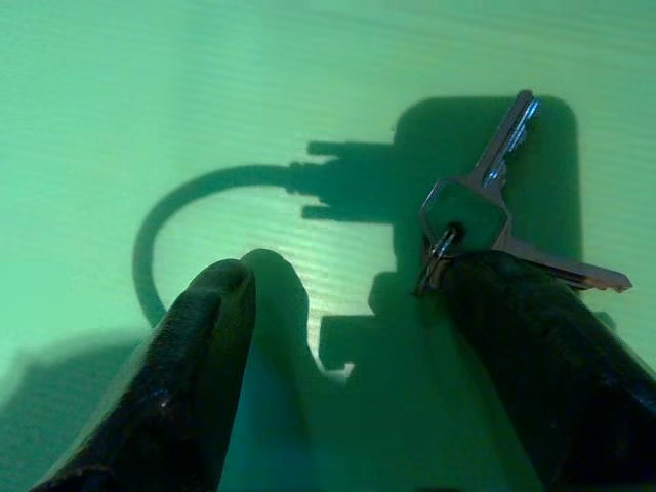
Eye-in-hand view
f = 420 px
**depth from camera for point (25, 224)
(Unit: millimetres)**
120 millimetres

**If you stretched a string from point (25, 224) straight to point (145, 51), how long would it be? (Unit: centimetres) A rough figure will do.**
6 centimetres

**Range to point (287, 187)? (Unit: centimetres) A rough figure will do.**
11 centimetres

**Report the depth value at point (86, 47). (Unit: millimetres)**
123 millimetres

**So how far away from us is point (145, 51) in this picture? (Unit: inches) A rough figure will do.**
5 inches

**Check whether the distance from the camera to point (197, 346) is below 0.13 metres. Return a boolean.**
True

